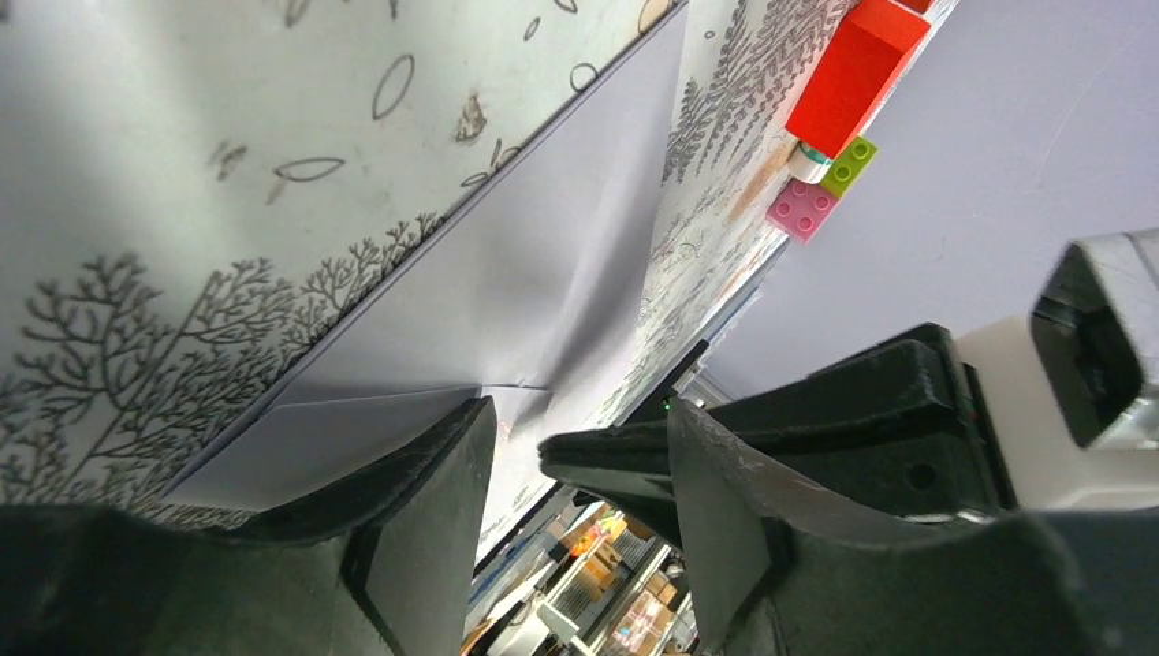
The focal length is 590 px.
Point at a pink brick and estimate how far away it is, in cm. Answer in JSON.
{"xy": [802, 205], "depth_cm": 37.1}
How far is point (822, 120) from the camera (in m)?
0.23
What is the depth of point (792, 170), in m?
0.31
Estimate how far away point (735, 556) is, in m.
0.08
